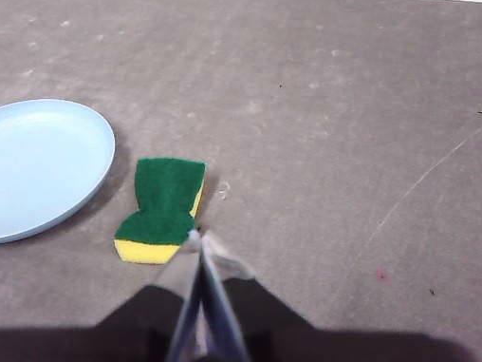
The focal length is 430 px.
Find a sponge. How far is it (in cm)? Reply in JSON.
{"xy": [151, 235], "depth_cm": 35.2}
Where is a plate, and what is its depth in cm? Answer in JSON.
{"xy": [22, 164], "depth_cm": 45.6}
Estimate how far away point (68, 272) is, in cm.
37.1
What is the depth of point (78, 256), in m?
0.38
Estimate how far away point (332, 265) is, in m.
0.36
